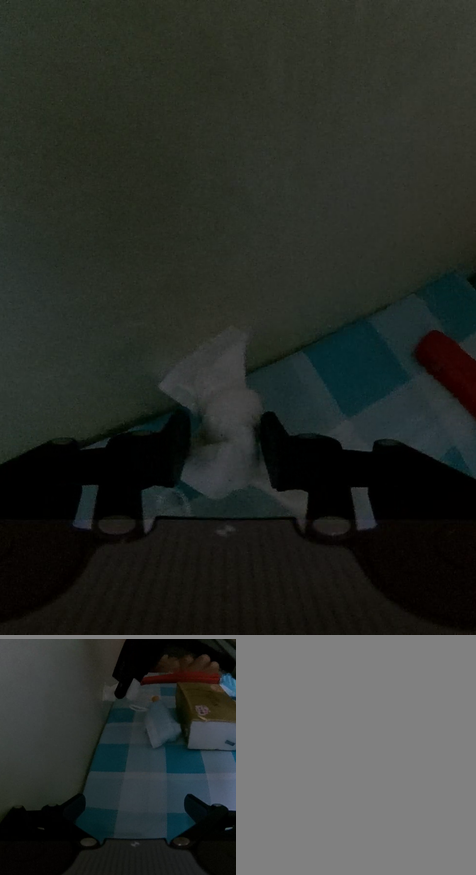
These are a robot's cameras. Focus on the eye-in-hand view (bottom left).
distance the surface at (37, 681) to the table at (153, 785): 0.171 m
distance the surface at (201, 792) to the surface at (36, 693): 0.205 m
distance the surface at (166, 682) to the surface at (138, 794): 0.345 m
